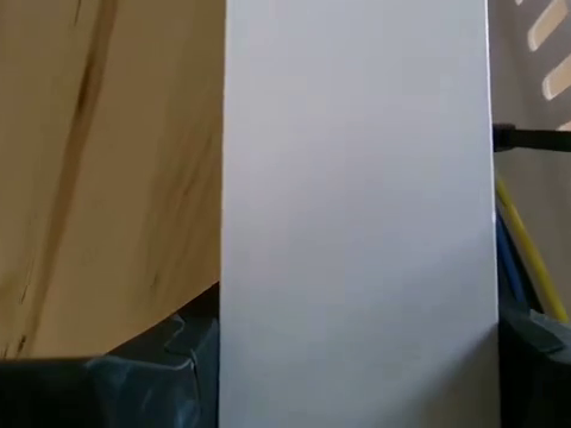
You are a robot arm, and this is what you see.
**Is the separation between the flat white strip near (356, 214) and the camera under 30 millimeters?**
no

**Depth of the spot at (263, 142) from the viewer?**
79 millimeters

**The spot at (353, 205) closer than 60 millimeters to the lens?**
no

